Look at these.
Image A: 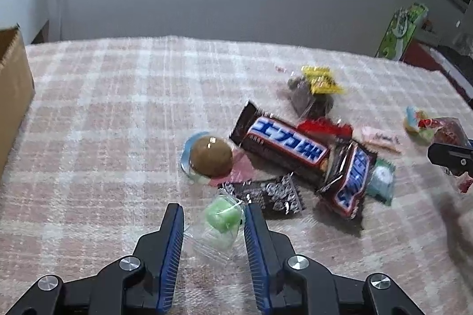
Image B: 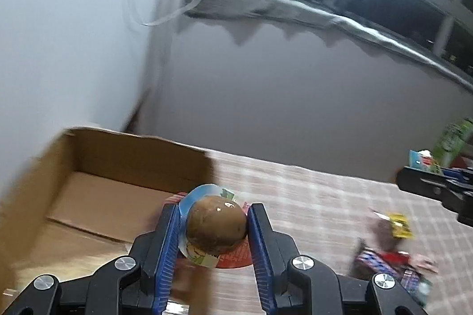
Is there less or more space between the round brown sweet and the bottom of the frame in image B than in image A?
less
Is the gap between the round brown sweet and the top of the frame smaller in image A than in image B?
yes
